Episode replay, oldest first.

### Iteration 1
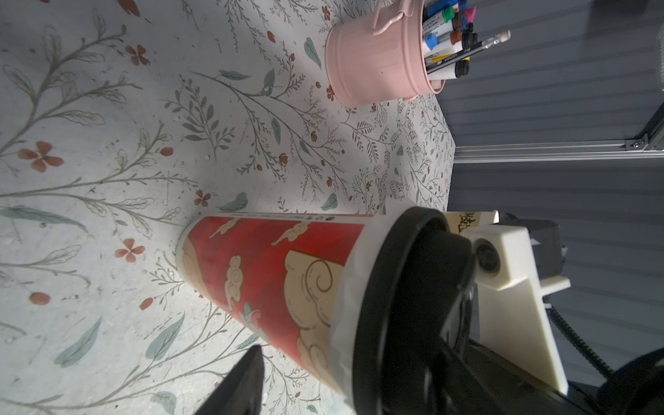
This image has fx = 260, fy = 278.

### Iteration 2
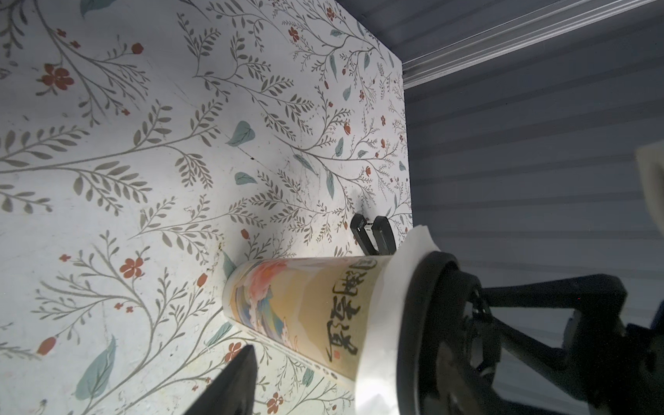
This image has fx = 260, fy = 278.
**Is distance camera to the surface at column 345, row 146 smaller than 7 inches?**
Nope.

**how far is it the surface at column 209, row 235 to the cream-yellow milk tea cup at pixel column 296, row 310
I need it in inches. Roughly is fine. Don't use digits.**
Four inches.

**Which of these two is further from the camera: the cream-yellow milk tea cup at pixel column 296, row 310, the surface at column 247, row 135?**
The surface at column 247, row 135.

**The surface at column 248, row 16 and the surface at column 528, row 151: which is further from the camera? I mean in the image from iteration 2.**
The surface at column 528, row 151.

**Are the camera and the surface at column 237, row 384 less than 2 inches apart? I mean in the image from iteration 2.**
Nope.

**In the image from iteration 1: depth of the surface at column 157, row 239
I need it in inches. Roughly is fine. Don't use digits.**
Seven inches.

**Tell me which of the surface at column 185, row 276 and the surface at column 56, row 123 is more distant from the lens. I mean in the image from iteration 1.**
The surface at column 185, row 276.

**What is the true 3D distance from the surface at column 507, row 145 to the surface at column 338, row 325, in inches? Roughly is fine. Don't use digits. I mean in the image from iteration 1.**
Thirty-four inches.

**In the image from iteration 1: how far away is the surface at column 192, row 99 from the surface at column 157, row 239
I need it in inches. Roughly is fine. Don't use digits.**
Four inches.

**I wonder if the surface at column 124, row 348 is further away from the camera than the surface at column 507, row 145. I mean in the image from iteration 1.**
Nope.

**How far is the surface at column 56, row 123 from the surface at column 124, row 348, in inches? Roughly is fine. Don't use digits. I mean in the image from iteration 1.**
Five inches.

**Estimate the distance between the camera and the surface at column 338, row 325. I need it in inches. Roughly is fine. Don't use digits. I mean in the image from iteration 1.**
Three inches.

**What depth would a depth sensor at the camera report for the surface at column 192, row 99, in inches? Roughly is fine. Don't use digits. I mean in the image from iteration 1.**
Eight inches.

